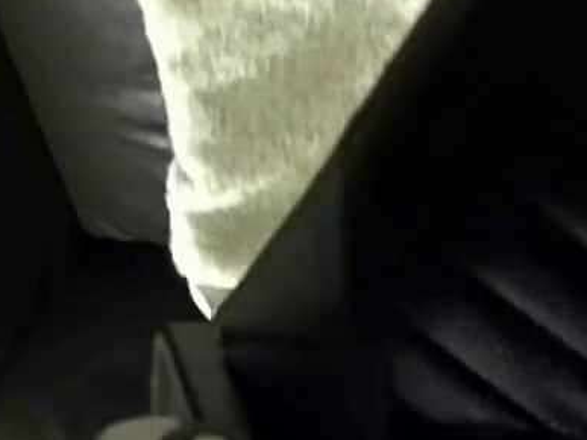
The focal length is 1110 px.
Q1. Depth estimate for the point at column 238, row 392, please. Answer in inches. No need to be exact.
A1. 6 inches

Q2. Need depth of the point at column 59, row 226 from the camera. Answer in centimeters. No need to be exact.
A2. 135 centimeters

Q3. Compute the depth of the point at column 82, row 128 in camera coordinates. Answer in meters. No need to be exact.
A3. 1.26 meters

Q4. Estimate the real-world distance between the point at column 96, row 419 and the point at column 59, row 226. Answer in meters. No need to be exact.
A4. 0.25 meters

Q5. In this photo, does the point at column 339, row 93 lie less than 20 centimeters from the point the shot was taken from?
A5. No

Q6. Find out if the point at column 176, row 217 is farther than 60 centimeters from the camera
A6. No

